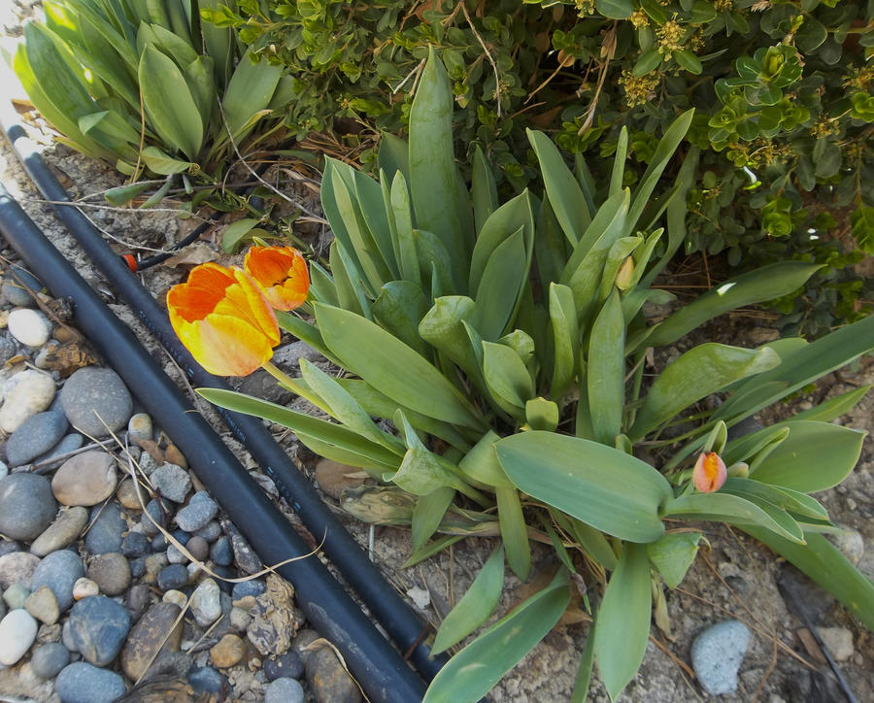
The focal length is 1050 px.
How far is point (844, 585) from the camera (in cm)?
62.4
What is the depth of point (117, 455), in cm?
73.8
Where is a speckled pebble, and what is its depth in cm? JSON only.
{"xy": [720, 655], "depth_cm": 64.7}
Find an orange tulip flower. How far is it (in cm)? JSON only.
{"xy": [223, 319], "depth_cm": 51.1}
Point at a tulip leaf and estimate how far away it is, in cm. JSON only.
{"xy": [438, 167], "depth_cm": 67.7}
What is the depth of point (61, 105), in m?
0.85
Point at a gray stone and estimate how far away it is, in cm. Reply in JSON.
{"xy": [151, 638], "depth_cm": 64.5}
